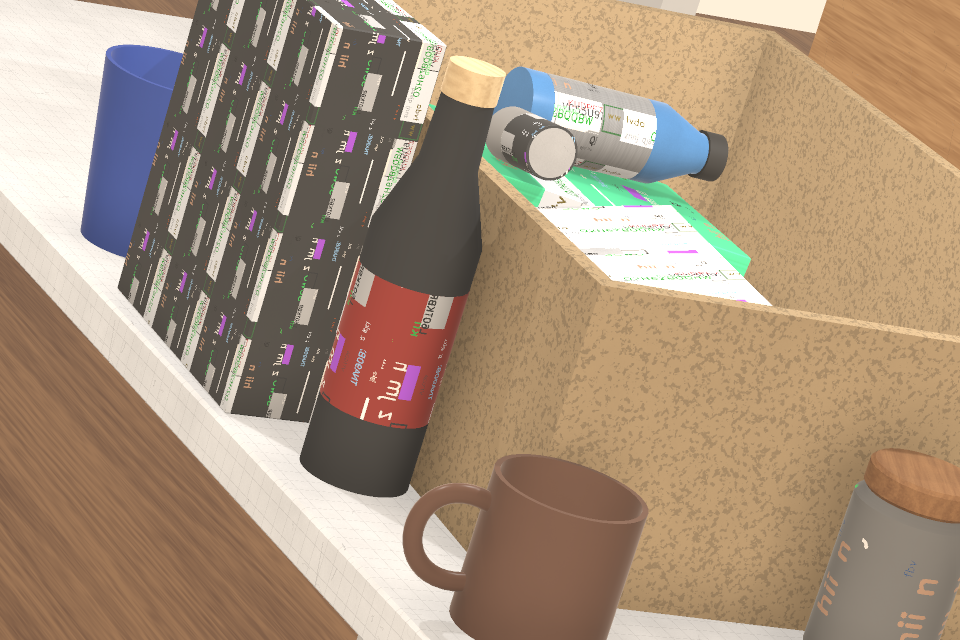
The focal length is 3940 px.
Say which is nearer to the lens: the mug seen at (535, 550) or the battery seen at (531, 143).
The mug sits closer.

in the picture how much farther away the bottle seen at (618, 128) is than the surface at (729, 424)
In meters, please.
0.39 m, approximately.

Tell me the distance from the viewpoint to the surface at (301, 180). In meters, please.
Its depth is about 2.08 m.

Need depth of the surface at (747, 639) from the camera. In meters, please.
Roughly 2.03 m from the viewpoint.

How far are the surface at (698, 144) and the battery seen at (531, 143) from each other (meters)?
About 0.17 m.

If you stretched a string from the mug seen at (535, 550) straight to the bottle seen at (618, 128), how long would it be (meters)?
Close to 0.55 m.

